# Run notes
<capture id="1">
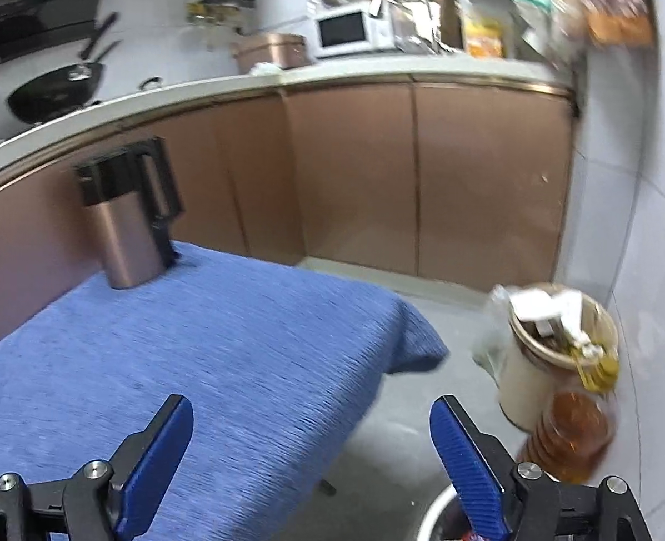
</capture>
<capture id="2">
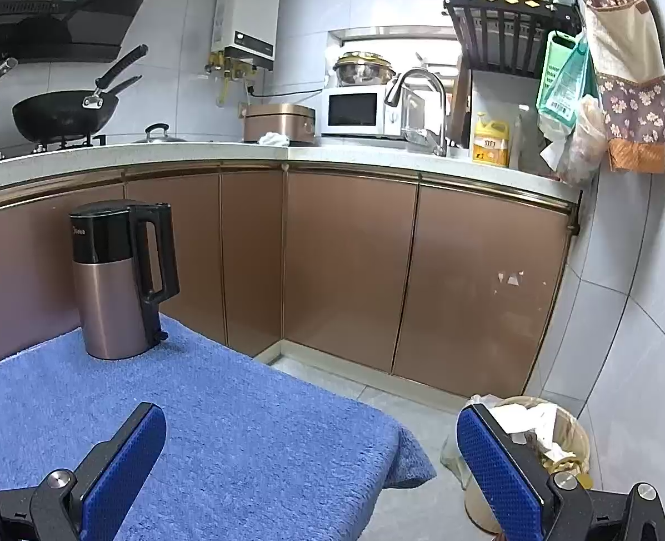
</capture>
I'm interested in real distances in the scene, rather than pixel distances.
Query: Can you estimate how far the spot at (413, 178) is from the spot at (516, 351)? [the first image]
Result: Roughly 58.7 cm in a straight line.
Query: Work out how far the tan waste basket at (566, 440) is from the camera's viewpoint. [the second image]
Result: Depth: 61.2 cm.
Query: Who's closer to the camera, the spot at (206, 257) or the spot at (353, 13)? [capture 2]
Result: Pretty sure it's the spot at (206, 257).
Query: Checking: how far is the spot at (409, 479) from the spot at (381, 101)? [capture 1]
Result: Approximately 99.3 cm.
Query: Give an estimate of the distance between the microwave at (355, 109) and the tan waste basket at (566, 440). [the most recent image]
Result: My estimate is 151.1 cm.
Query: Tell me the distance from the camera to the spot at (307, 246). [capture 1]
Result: Roughly 134.3 cm.
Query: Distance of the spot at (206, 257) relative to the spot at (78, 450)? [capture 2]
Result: Roughly 66.1 cm in a straight line.
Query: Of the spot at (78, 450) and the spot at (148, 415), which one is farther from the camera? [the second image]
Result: Probably the spot at (78, 450).
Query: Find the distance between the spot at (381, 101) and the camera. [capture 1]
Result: Estimated at 92.3 cm.
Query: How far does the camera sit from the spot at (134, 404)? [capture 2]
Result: 37.0 cm or so.
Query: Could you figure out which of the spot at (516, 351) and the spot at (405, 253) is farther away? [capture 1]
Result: The spot at (405, 253) is the more distant one.
